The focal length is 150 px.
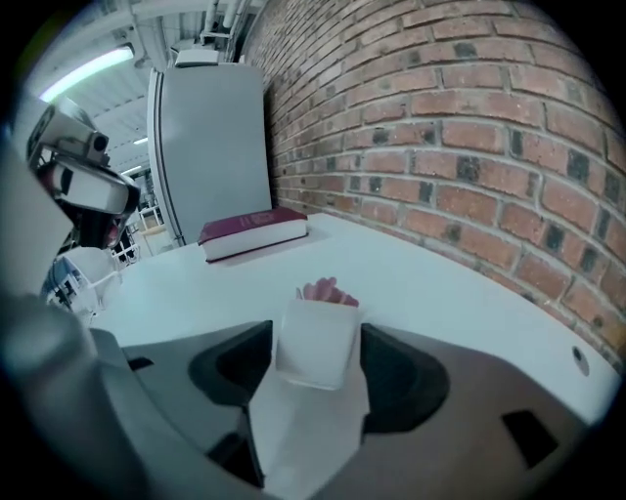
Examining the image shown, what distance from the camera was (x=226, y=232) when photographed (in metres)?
0.250

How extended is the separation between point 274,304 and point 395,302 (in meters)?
0.146

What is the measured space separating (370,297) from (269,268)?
0.514ft

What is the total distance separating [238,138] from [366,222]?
0.701m

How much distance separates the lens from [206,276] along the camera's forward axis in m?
0.210

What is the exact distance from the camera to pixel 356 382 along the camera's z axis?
9.2 centimetres

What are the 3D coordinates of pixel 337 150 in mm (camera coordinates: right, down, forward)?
(69, -296, 382)

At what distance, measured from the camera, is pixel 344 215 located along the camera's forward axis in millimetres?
447

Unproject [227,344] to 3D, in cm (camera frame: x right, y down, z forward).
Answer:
(-3.9, 4.2, 5.4)

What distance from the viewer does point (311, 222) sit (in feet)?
1.440

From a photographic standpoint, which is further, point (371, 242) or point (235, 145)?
point (235, 145)

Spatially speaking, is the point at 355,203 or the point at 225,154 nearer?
the point at 355,203

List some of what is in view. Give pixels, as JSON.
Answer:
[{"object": "white holder", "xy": [315, 343]}]

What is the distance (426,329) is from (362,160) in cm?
37.6

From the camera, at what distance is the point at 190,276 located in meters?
0.210

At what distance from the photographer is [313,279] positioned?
204 millimetres

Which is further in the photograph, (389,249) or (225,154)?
(225,154)

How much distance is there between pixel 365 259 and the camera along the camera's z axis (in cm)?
24.7
